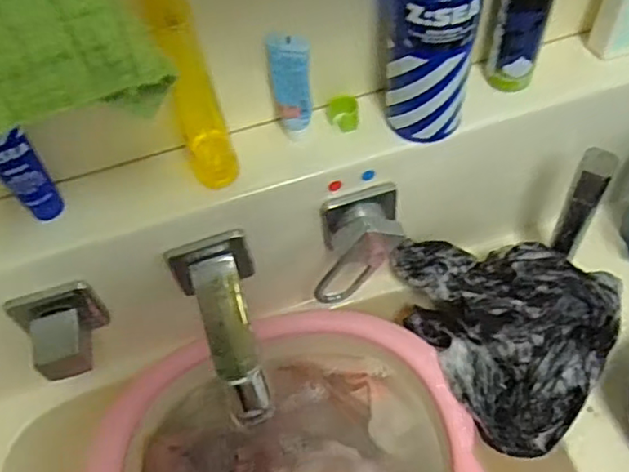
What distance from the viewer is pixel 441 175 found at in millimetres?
626

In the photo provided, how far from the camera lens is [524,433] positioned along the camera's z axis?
0.49 m

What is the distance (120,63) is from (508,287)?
0.37 m

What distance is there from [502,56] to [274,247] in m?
0.25

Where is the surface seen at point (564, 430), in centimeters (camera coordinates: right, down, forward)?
(19.7, 15.4, 48.9)

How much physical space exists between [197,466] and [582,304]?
35.4cm

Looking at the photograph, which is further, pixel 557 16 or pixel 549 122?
pixel 549 122

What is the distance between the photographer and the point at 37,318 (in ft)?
1.48

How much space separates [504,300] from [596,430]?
5.35 inches

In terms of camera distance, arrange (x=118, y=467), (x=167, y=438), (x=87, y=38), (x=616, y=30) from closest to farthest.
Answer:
(x=87, y=38), (x=616, y=30), (x=118, y=467), (x=167, y=438)

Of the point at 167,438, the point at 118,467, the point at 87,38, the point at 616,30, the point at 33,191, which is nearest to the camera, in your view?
the point at 87,38

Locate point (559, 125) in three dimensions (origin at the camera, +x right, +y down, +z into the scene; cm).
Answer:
(22.6, -10.2, 57.2)

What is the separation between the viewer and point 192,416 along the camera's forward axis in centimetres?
57.5

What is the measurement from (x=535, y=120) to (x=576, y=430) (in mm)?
276

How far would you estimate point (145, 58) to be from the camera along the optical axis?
0.24 metres

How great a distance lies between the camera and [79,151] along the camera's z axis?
42.8cm

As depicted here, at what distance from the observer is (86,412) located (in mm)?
550

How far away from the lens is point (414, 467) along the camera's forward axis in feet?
1.83

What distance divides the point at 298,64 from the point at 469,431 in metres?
0.33

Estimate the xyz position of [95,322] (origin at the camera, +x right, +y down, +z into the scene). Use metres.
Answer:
(-0.170, 0.068, 0.482)

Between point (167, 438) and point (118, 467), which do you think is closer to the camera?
point (118, 467)

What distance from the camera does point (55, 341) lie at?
43.6 cm

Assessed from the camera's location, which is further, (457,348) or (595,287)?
(457,348)
